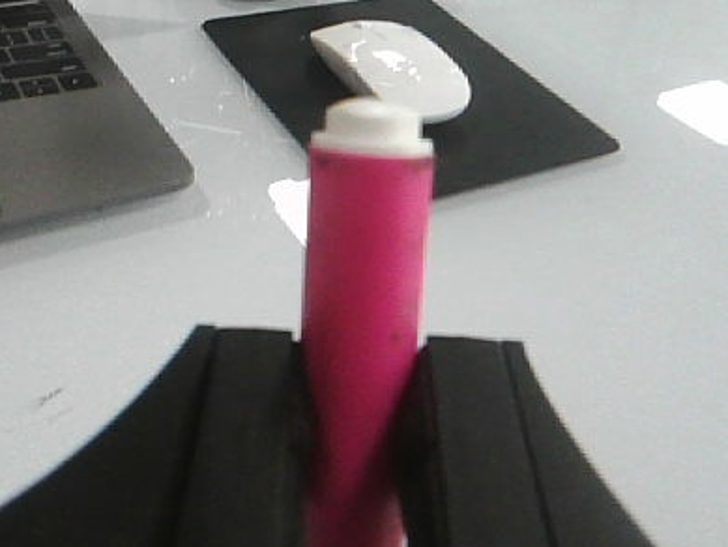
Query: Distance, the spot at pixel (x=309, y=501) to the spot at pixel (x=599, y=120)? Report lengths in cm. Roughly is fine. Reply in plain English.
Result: Straight-line distance, the spot at pixel (x=309, y=501) to the spot at pixel (x=599, y=120): 44 cm.
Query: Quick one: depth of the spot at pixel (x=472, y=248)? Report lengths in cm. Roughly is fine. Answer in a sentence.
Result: The camera sees the spot at pixel (x=472, y=248) at a depth of 41 cm.
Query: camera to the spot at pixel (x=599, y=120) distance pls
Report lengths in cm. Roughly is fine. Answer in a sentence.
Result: The spot at pixel (x=599, y=120) lies at roughly 52 cm from the camera.
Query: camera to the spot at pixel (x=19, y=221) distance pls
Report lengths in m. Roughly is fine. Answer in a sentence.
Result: Looking through the camera, the spot at pixel (x=19, y=221) is about 0.38 m away.
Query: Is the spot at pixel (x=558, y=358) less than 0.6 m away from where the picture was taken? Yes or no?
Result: Yes
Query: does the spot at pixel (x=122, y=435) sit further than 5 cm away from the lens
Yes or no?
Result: Yes
